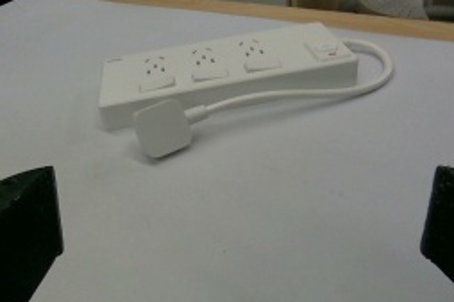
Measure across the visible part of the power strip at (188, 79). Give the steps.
Actual span ≈ 20.7 cm
Opposite edges: (100, 96), (348, 50)
Apparent span = √((348 - 100)² + (96 - 50)²) = 252 px
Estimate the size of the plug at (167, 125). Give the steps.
Actual span ≈ 5.3 cm
Opposite edges: (137, 138), (205, 111)
Apparent span = √((205 - 137)² + (138 - 111)²) = 73 px
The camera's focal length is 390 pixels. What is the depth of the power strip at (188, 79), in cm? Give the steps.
Distance from the camera = focal length × actual span / apparent span = 390 × 20.7 / 252 = 32.0 cm
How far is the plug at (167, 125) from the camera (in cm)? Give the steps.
Distance from the camera = focal length × actual span / apparent span = 390 × 5.3 / 73 = 28.3 cm
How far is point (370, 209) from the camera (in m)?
0.223
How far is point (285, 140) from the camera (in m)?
0.282
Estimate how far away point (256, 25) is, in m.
0.447
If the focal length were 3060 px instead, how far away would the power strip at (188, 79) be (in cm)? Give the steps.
Distance from the camera = focal length × actual span / apparent span = 3060 × 20.7 / 252 = 251.4 cm
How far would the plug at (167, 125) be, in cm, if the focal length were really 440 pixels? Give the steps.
Distance from the camera = focal length × actual span / apparent span = 440 × 5.3 / 73 = 31.9 cm
